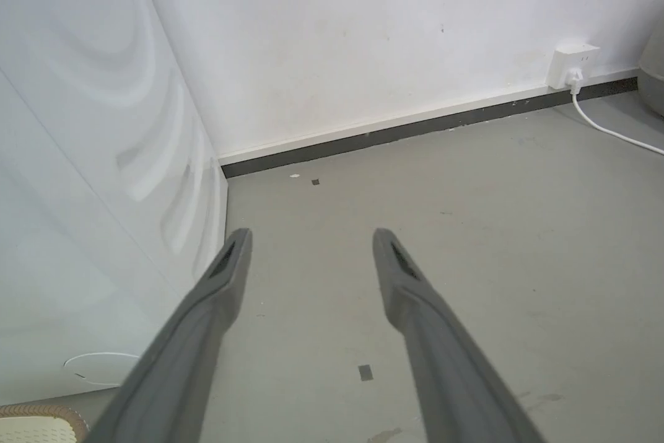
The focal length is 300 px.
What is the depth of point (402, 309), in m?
0.085
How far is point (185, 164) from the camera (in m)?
0.519
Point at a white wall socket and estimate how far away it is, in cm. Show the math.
Pixel: (573, 56)
Edge pixels: (552, 60), (589, 71)
Size in pixels = sqrt((589 - 552)^2 + (71 - 60)^2) = 39 px
Actual size: about 9.4 cm
Depth = focal length * actual size / size in pixels = 300 * 9.4 / 39 = 72.3 cm
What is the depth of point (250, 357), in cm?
47.8
